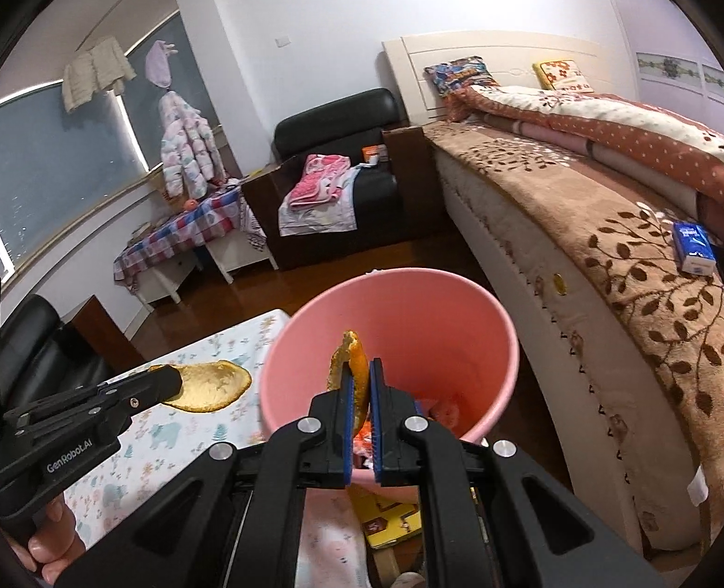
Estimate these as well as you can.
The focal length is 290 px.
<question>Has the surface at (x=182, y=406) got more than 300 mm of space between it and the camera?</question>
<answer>no</answer>
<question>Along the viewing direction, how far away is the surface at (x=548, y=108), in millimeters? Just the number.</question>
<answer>546</answer>
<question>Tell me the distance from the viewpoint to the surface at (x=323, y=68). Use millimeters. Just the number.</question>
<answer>1433</answer>
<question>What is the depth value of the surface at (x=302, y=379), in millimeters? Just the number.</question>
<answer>285</answer>
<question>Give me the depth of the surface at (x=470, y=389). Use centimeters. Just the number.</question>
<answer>32</answer>
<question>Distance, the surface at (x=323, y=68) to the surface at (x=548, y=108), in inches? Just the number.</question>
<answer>60</answer>
